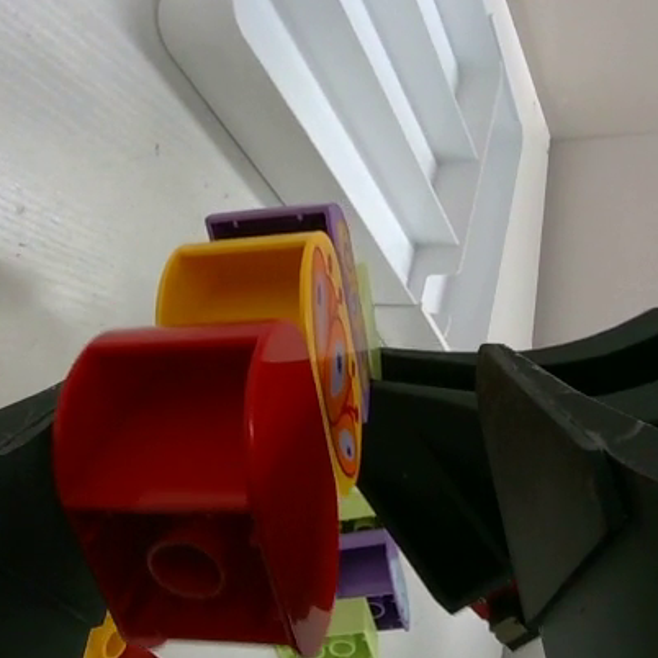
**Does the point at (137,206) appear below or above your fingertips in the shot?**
above

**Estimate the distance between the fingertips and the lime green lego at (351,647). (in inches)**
around 9.4in

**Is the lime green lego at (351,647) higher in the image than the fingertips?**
no

